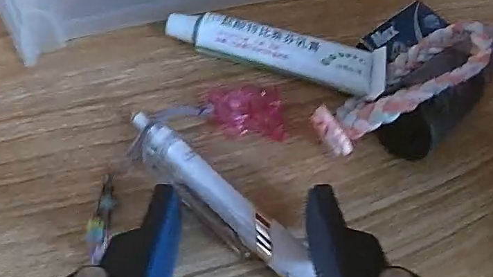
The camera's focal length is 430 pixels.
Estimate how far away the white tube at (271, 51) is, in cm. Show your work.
True size ≈ 8.5 cm
Edges: (165, 30), (386, 75)
Size in the image = √((386 - 165)² + (75 - 30)²) = 226 px
Depth = focal length × true size / size in the image = 430 × 8.5 / 226 = 16.2 cm
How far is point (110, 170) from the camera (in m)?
0.133
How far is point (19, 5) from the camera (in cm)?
13.2
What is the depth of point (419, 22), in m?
0.178
